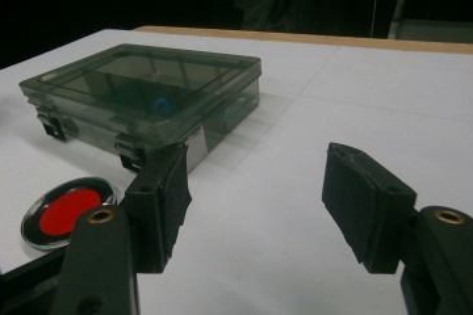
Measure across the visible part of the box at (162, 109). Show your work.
Physical size ≈ 20.7 cm
Opposite edges: (26, 96), (243, 118)
Apparent size = √((243 - 26)² + (118 - 96)²) = 218 px
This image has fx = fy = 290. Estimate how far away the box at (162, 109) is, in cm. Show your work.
Depth = focal length · physical size / apparent size = 290 · 20.7 / 218 = 27.5 cm
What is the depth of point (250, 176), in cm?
21.0
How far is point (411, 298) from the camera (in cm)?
6.7
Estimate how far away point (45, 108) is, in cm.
26.2
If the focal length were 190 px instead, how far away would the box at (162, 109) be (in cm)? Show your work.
Depth = focal length · physical size / apparent size = 190 · 20.7 / 218 = 18.0 cm
